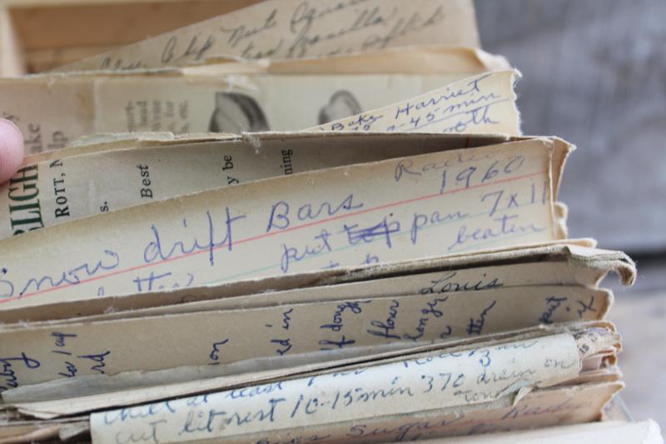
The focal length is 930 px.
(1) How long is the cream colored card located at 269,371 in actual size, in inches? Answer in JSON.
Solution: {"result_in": 4.6}
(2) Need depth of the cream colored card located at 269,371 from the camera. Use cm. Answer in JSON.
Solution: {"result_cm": 17.8}
